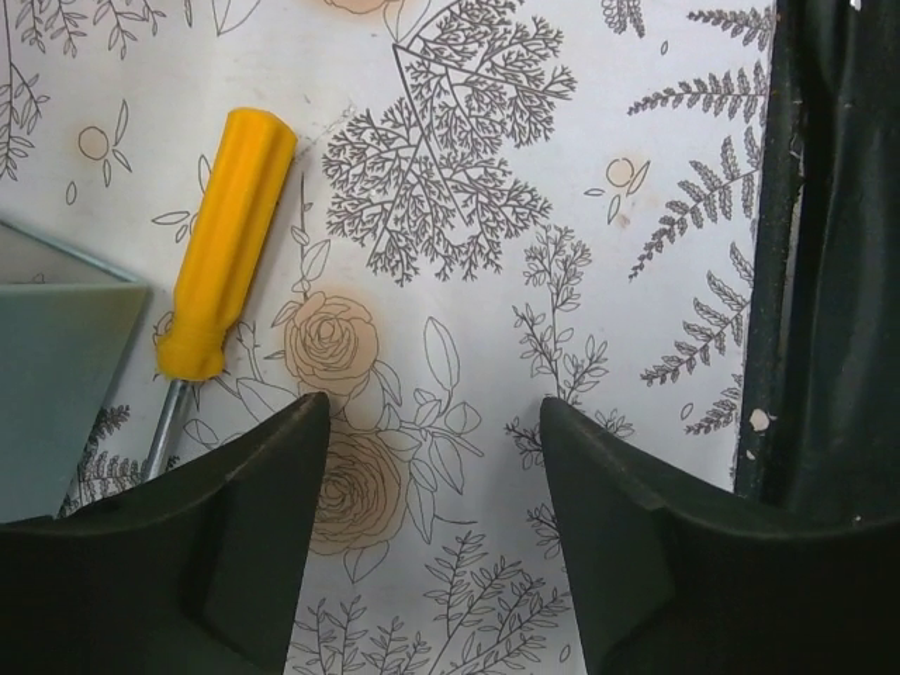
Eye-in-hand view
Q: Please say whether the yellow-handled screwdriver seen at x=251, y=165 lies to the right of the robot's hand. Write 1 for yes and 0 for no.
A: 0
Q: How much does the wrist need to advance for the fingertips to be even with the yellow-handled screwdriver? Give it in millimeters. Just the number.
A: 34
